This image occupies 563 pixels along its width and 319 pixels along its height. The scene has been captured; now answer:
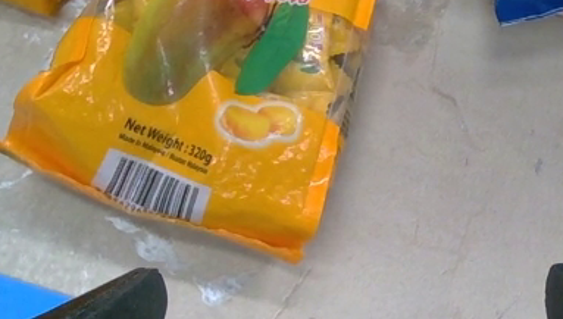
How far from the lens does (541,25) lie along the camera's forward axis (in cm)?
37.8

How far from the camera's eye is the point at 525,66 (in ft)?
1.208

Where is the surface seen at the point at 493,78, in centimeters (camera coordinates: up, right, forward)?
(4.8, 12.6, 36.3)

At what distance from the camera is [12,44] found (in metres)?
0.329

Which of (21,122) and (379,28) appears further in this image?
(379,28)

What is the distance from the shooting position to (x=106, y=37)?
10.13 inches

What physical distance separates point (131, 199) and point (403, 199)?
14.3 centimetres

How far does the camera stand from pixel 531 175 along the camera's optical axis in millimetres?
350

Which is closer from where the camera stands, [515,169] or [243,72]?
[243,72]

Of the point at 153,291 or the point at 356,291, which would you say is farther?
the point at 356,291

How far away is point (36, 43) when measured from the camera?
0.330 metres

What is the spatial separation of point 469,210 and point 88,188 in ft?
0.639

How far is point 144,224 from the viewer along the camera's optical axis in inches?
12.41

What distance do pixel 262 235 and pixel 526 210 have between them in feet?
0.545

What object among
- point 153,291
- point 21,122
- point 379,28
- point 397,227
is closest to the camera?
point 153,291

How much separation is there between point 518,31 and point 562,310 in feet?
0.938

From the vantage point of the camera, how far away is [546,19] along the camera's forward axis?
14.94 inches

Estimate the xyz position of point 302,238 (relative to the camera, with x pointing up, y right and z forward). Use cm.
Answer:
(-3.3, 1.0, 26.7)

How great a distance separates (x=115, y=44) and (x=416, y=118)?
168mm

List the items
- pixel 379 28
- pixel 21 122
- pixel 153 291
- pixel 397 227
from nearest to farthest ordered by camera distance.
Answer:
1. pixel 153 291
2. pixel 21 122
3. pixel 397 227
4. pixel 379 28

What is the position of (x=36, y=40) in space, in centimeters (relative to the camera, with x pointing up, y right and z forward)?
(5.8, -11.7, 33.1)

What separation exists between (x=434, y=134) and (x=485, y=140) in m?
0.032

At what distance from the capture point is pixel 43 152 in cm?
26.3
